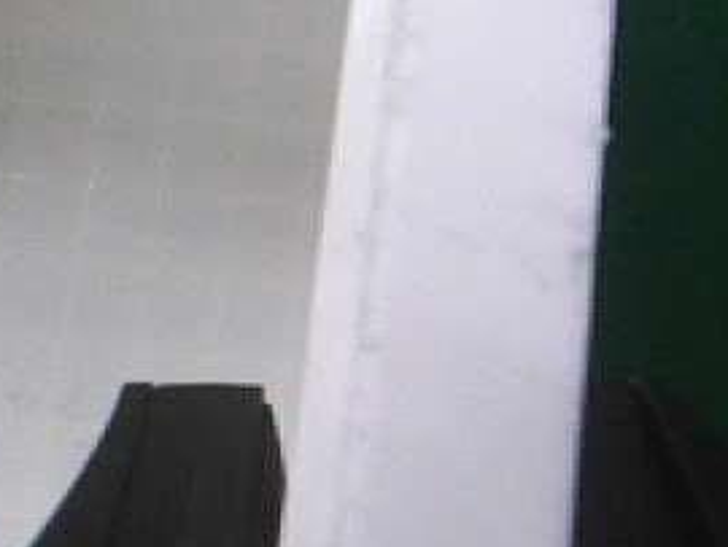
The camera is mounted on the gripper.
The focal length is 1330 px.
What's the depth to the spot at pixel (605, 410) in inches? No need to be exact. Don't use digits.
Four inches.

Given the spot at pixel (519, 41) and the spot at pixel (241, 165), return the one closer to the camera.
The spot at pixel (519, 41).

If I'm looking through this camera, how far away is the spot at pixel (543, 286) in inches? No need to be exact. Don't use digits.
Three inches.

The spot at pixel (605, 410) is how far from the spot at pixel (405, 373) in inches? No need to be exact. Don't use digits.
One inch.

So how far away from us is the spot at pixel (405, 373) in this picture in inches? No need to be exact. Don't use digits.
Three inches.

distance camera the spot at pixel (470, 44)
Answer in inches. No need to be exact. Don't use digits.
Three inches.

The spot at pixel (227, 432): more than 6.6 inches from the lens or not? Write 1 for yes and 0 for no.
0

